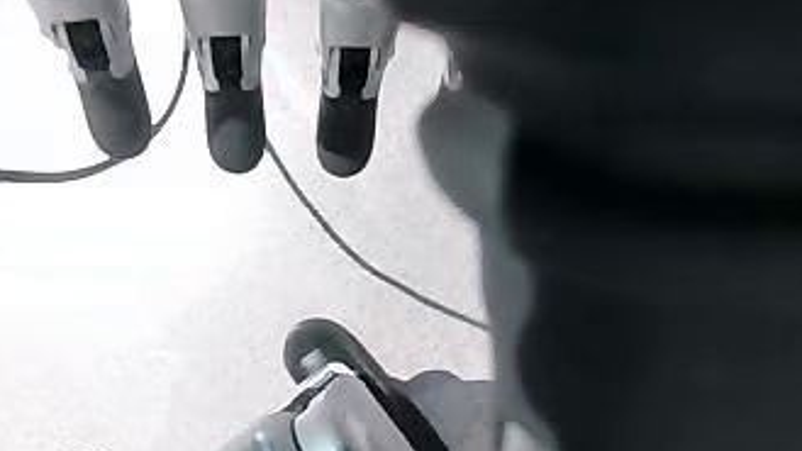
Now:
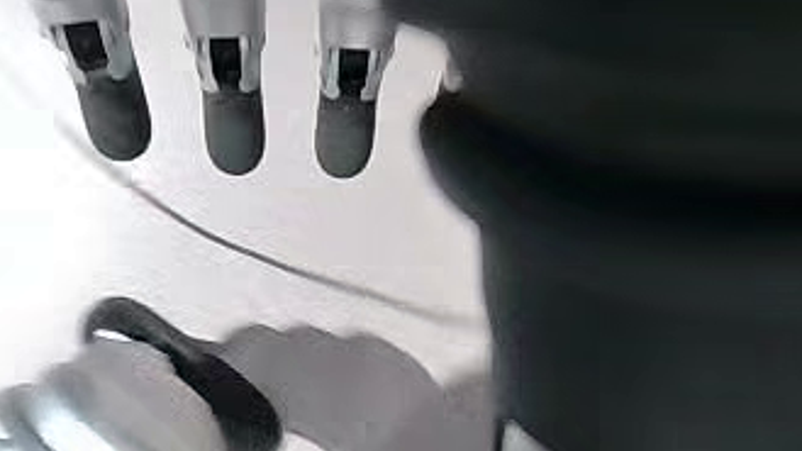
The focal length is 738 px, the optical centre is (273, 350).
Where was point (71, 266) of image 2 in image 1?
[314, 290]
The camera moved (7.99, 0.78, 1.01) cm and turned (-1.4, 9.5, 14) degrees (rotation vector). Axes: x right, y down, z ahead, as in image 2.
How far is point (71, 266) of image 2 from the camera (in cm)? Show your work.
Same point in image 1: (314, 290)
Lens distortion: small
Corrected for the turn = (314, 290) rotated by (1.4, -9.5, -14) degrees = (174, 278)
Parallax in x = 174 − 71 = 103 px
Pixels from centre = 174 − 273 = -99 px
Depth = (focal length × move right − pixels from centre × move ahead) ÷ parallax = (738 × 7.99 − (-99) × 1.01) ÷ 103 = (5896.62 − (-99.99)) ÷ 103 = 5996.61 ÷ 103 = 58.2 cm
